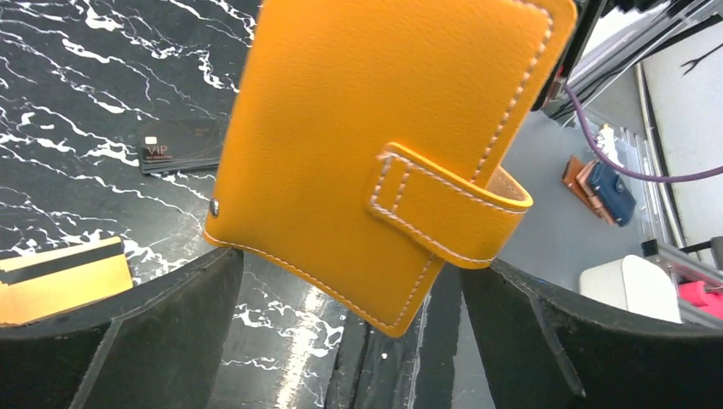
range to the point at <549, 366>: 8 cm
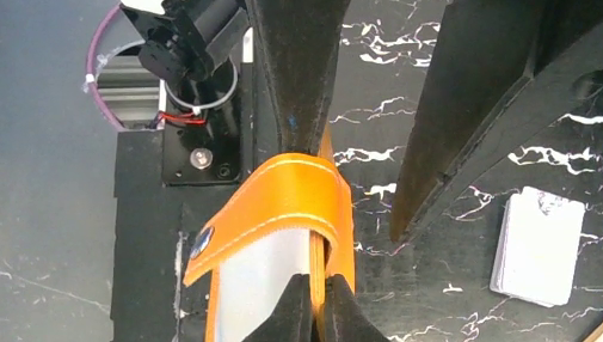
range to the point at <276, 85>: 11 cm
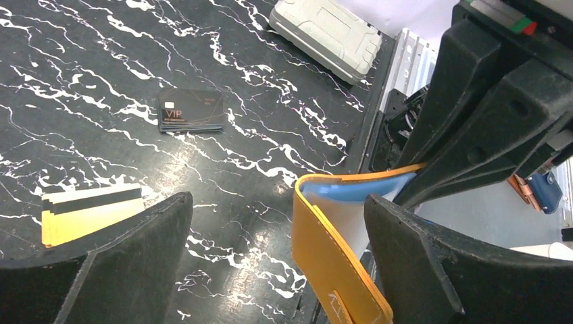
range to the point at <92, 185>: 35 cm
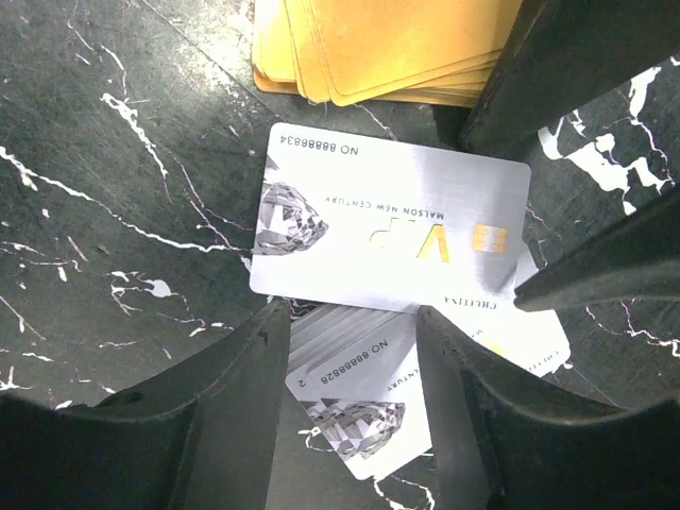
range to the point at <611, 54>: 12 cm
